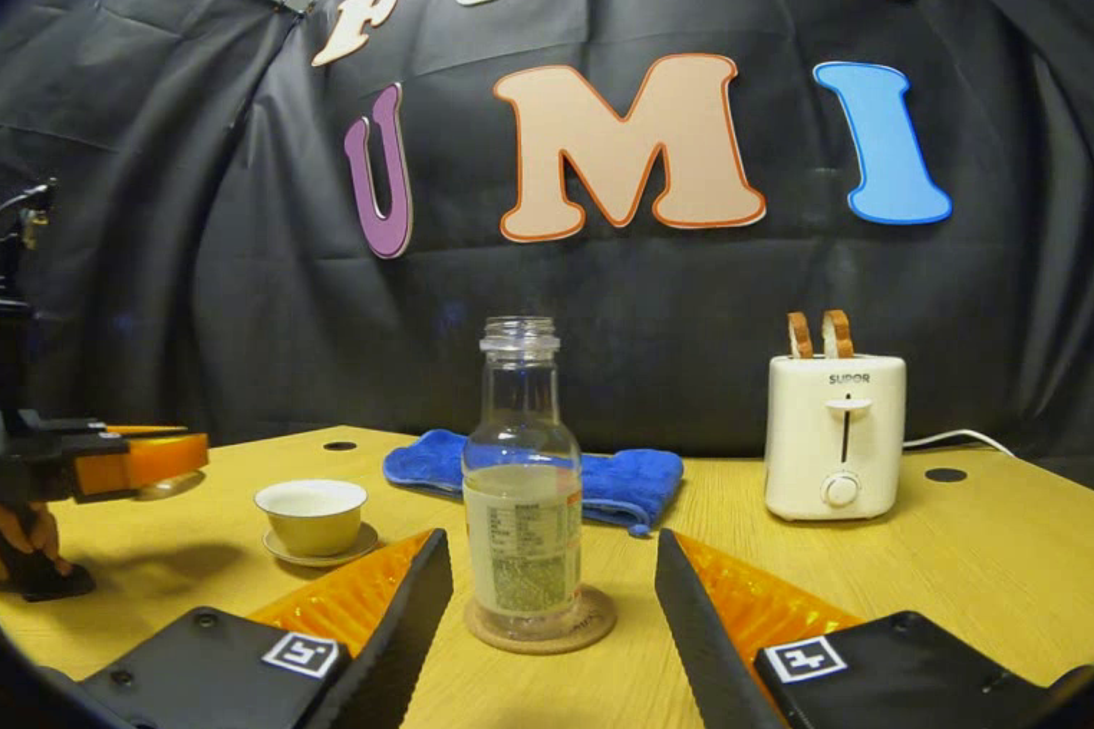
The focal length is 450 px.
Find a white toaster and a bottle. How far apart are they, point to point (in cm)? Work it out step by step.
White toaster: pixel (837, 395), depth ≈ 36.7 cm
Bottle: pixel (519, 459), depth ≈ 23.8 cm
Offset in the image plane ≈ 27.6 cm
Depth offset = 36.7 − 23.8 = 12.9 cm
Total distance = √(offset in the image plane² + depth offset²) = √(27.6² + 12.9²) = 30.5 cm
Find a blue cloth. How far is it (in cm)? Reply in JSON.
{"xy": [628, 481], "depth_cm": 47.4}
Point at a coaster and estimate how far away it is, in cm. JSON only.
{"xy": [596, 606], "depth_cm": 27.9}
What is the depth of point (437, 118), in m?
0.754
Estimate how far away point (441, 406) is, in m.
0.788
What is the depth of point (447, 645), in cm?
22.9
